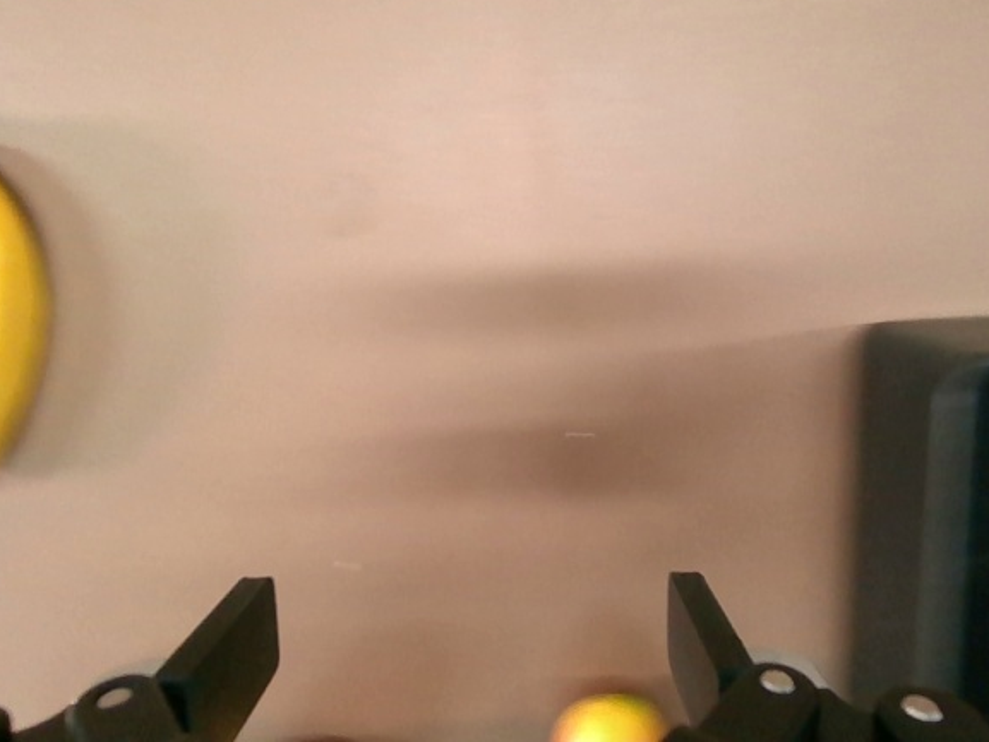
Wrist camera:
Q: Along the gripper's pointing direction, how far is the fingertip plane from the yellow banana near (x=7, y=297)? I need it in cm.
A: 16.7 centimeters.
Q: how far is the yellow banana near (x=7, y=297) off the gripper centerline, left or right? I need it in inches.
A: Left by 9.5 inches.
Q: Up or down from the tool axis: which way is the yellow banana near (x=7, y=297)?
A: Up.
